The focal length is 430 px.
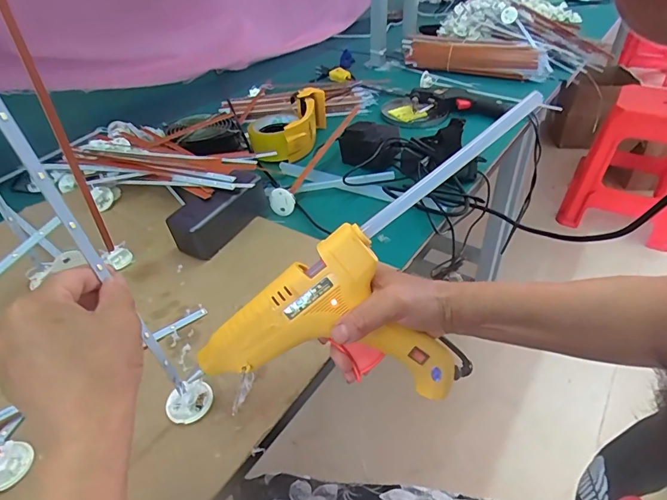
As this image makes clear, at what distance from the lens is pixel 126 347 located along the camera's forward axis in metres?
0.230

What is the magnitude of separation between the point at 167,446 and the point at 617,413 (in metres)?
1.136

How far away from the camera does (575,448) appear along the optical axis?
3.463ft

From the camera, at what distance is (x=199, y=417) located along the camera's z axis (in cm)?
36.0

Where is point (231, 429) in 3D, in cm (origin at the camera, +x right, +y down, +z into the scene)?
(-8.4, 14.8, 35.1)

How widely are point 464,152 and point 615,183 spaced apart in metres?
2.106

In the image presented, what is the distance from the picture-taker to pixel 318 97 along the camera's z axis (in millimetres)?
802

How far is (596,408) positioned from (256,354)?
3.553ft

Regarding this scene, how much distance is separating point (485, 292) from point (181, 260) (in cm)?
36.2

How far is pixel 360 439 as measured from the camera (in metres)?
1.033

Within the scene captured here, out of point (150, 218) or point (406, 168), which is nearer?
point (150, 218)

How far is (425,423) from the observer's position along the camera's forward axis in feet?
3.540

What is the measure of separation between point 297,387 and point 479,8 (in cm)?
124.6

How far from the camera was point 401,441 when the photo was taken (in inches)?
41.65

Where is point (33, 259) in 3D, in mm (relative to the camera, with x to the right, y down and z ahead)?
(-343, 11, 486)

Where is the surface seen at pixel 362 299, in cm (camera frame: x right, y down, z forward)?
(2.2, 3.8, 32.9)

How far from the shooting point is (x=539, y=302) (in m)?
0.341

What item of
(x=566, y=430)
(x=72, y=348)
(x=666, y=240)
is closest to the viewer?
(x=72, y=348)

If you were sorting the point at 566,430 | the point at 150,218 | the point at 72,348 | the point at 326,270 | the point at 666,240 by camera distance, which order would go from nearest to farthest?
the point at 72,348, the point at 326,270, the point at 150,218, the point at 566,430, the point at 666,240

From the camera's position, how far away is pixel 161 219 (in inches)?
23.44

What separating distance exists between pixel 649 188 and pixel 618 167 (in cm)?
19.2

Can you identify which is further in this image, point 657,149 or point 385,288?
point 657,149

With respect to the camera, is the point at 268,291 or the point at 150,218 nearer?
the point at 268,291
